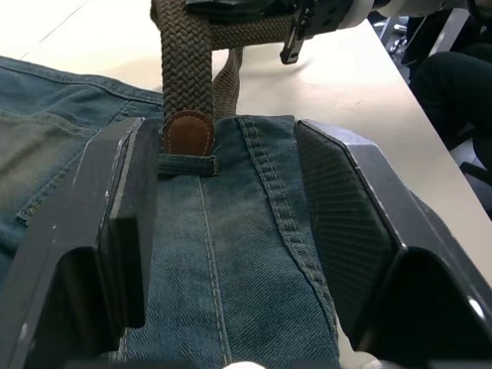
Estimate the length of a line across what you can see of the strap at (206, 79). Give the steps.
True size ≈ 8.9 cm
Opposite edges: (191, 154), (218, 24)
Size in pixels = √((218 - 191)² + (154 - 24)²) = 133 px
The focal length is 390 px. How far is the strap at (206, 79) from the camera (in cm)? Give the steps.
Distance from the camera = focal length × true size / size in pixels = 390 × 8.9 / 133 = 26.1 cm
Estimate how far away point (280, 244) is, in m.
0.210
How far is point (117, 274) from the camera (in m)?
0.063
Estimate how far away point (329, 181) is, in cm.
7.7
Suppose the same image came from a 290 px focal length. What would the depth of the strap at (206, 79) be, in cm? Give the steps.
Distance from the camera = focal length × true size / size in pixels = 290 × 8.9 / 133 = 19.4 cm
